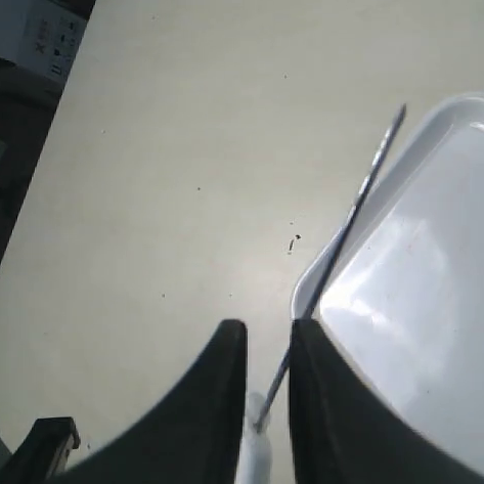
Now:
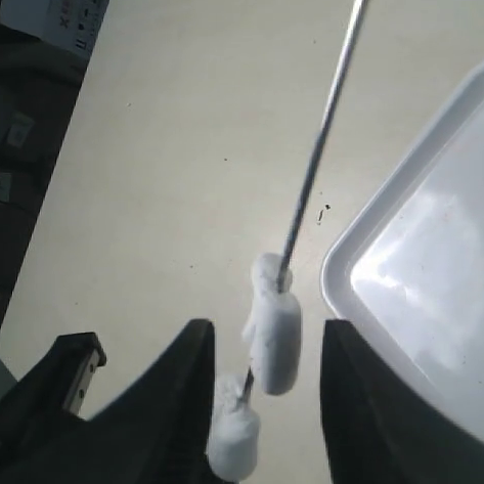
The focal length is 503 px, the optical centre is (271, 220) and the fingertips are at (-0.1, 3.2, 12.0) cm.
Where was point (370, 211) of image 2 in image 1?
[341, 238]
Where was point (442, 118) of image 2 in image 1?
[406, 152]
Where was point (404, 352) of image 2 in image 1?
[372, 380]
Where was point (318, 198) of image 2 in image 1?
[289, 228]
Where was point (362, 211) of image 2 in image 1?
[331, 240]
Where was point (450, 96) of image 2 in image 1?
[413, 132]
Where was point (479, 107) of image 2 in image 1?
[440, 144]
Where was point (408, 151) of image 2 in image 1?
[375, 182]
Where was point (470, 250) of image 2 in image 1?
[437, 276]
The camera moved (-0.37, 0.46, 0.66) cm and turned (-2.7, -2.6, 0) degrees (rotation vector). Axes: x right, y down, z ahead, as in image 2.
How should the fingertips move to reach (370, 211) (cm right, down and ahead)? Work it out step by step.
In image 1: (341, 238)
Lens distortion: small
Without the rotation = (341, 238) rotated by (2.7, 2.6, 0) degrees = (364, 214)
Disparity in x = 364 - 370 = -6 px, too small to triangulate
Depth by eye: about 33.2 cm
Right of the camera = (x - centre x) * depth / focal length = (370 - 271) * 33.2 / 503 = 6.5 cm
Down from the camera = (y - centre y) * depth / focal length = (211 - 220) * 33.2 / 503 = -0.6 cm
Offset = (right, down, depth) - fingertips = (6.5, -0.6, 33.2) - (-0.1, 3.2, 12.0) = (6.6, -3.8, 21.2) cm
Between the fingers? no
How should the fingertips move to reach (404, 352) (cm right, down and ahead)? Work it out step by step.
In image 1: (372, 380)
Lens distortion: small, but the parallax is too slight for a reliable depth
Depth by eye: about 29.7 cm
Right of the camera = (x - centre x) * depth / focal length = (404 - 271) * 29.7 / 503 = 7.9 cm
Down from the camera = (y - centre y) * depth / focal length = (352 - 220) * 29.7 / 503 = 7.8 cm
Offset = (right, down, depth) - fingertips = (7.9, 7.8, 29.7) - (-0.1, 3.2, 12.0) = (8.0, 4.6, 17.7) cm
Between the fingers? no
